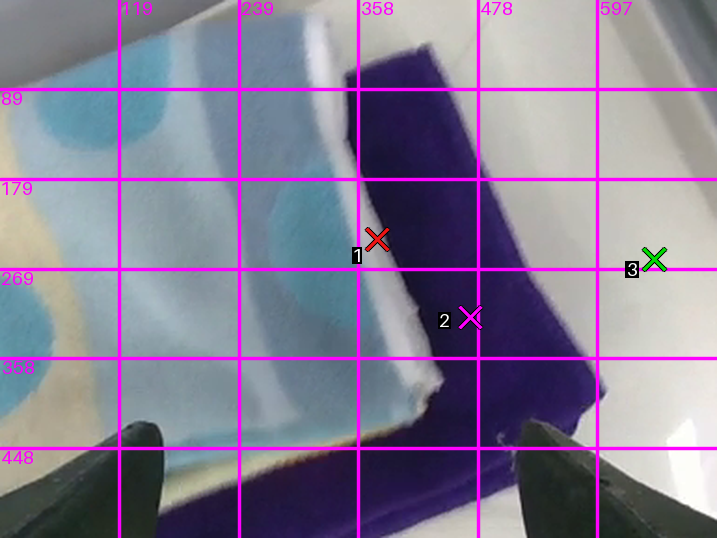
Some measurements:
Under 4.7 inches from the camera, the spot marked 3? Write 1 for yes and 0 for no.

0

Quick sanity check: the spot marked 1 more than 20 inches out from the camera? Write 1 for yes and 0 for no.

0

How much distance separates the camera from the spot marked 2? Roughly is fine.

9 inches from the camera.

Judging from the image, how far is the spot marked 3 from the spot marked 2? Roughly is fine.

About 3 inches, straight-line.

